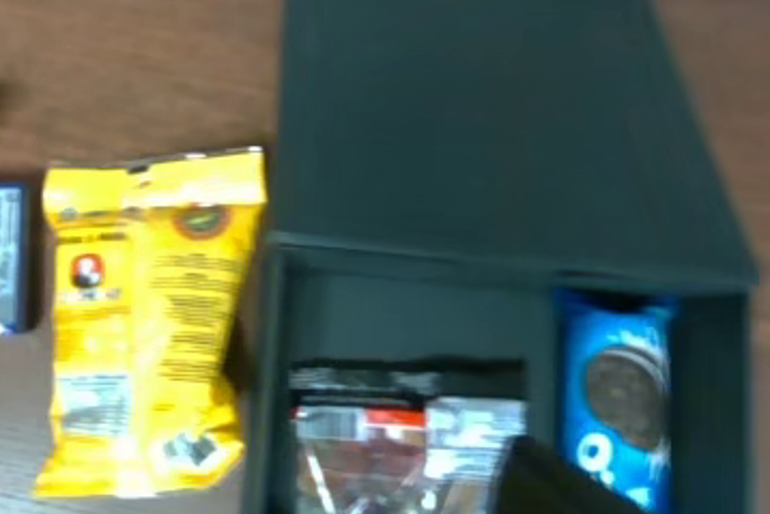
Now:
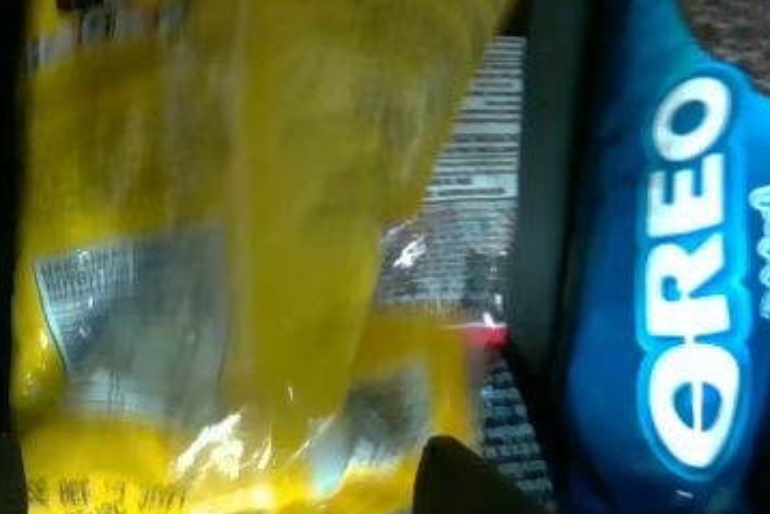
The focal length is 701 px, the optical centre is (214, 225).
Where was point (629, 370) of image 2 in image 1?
out of view
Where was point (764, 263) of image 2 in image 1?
out of view
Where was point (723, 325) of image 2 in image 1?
out of view
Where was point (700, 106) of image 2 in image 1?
[597, 446]
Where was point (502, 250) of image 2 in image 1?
hidden
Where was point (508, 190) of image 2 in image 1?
hidden
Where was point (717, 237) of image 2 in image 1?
hidden
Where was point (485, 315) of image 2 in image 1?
out of view
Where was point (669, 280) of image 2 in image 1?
out of view
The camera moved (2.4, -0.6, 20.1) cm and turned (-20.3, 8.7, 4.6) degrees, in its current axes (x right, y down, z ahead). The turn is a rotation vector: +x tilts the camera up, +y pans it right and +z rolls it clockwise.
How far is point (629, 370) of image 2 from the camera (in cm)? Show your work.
In image 1: out of view, so can't triangulate
Depth ≈ 15.7 cm
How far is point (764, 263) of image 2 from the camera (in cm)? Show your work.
In image 1: out of view, so can't triangulate
Depth ≈ 14.5 cm
